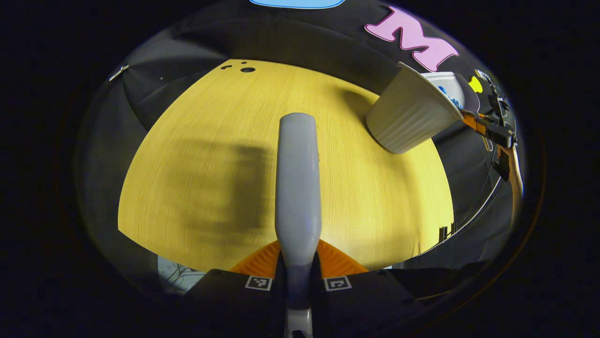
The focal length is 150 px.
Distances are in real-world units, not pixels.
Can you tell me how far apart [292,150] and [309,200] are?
0.149ft

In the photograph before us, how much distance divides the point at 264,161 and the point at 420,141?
36.6cm

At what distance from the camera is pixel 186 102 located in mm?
258

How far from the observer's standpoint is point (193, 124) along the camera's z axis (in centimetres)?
24.2

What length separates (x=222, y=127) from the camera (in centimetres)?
25.6

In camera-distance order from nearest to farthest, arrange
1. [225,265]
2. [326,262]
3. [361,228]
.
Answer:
[326,262]
[225,265]
[361,228]

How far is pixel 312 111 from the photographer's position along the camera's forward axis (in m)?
0.34

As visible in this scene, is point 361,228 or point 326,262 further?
point 361,228

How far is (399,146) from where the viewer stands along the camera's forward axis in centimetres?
32.0

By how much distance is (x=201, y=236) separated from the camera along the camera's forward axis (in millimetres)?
172

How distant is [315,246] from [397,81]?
1.270 ft

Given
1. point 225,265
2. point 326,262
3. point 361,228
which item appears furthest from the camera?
point 361,228

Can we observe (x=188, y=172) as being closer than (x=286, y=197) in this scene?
No

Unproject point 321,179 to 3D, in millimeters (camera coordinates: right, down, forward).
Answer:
(40, 15, 266)

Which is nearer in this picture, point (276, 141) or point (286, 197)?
point (286, 197)

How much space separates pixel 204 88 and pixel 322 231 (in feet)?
1.60

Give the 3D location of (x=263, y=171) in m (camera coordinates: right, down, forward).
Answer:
(-0.060, -0.001, 0.244)

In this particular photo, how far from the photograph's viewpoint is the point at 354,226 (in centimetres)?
24.2

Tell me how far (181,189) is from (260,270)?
0.675 feet

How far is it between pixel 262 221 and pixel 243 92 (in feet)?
1.12

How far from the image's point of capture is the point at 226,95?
0.976 ft

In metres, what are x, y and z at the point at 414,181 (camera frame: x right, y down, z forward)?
(0.339, 0.032, 0.346)

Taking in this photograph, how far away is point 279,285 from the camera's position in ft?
0.22
